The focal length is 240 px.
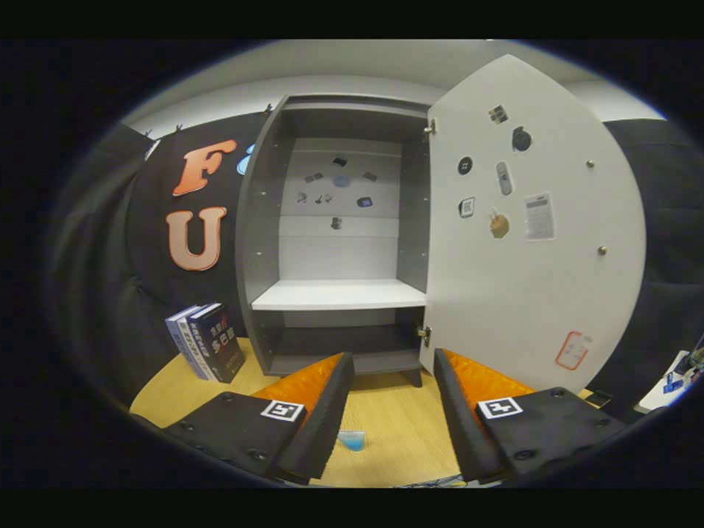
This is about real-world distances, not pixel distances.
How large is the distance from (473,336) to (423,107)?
14.19 inches

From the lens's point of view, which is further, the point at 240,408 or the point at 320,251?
the point at 320,251

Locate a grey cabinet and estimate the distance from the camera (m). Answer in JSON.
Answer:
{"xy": [264, 220], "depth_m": 0.286}

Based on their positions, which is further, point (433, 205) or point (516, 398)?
point (433, 205)

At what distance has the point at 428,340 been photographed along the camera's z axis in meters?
0.279

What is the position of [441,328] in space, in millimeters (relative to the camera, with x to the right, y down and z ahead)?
(100, 85, 251)

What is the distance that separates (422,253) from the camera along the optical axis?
304mm

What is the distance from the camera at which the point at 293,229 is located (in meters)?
0.368

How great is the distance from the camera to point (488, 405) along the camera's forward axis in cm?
6.1

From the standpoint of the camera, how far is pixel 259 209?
0.265 meters

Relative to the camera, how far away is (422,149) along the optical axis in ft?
1.009

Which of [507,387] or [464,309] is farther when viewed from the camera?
[464,309]

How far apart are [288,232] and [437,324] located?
26.5 centimetres

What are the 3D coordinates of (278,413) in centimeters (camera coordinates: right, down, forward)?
(-3.0, 6.1, 6.8)

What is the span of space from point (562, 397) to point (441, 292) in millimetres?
207

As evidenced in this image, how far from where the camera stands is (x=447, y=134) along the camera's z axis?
0.230m

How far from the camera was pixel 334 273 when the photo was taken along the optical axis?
38.0cm

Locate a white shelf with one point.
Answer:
(339, 295)

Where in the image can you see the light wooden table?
[403,418]

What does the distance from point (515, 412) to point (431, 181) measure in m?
0.291
